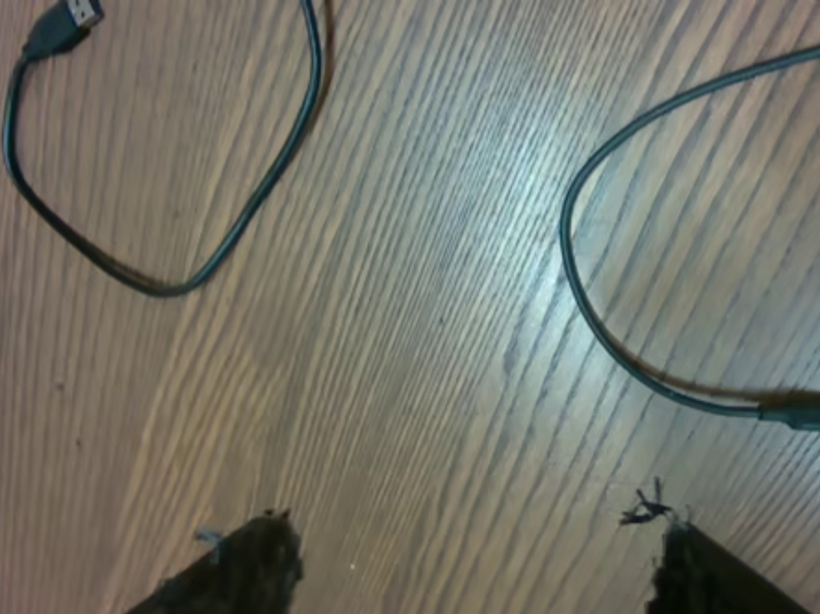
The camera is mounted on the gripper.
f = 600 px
In the robot's wrist image, does the tool tip move up or down to aim at the small plug near [65, 26]?
[A] up [B] down
[A] up
Could you tell me how far to the left or right the small plug near [65, 26] is from the fingers?
[A] right: 0.20 m [B] left: 0.20 m
[B] left: 0.20 m
Measured only along the gripper's pointing direction, how far away from the fingertips is the small plug near [65, 26]?
[A] 0.56 m [B] 0.25 m [C] 0.37 m
[B] 0.25 m
